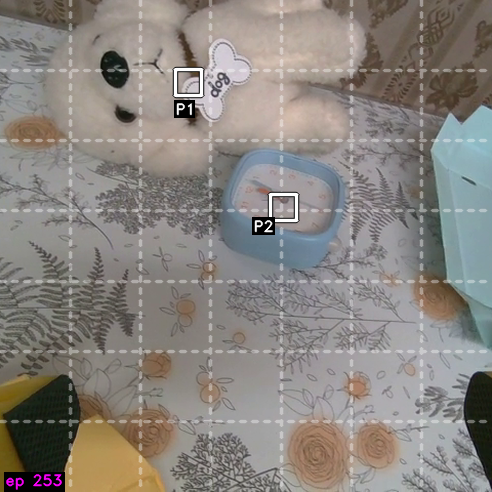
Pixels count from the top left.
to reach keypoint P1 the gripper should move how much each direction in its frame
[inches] Should be 2.2 inches left, 2.1 inches up and 9.1 inches forward.
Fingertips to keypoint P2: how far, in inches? The gap is 9.0 inches.
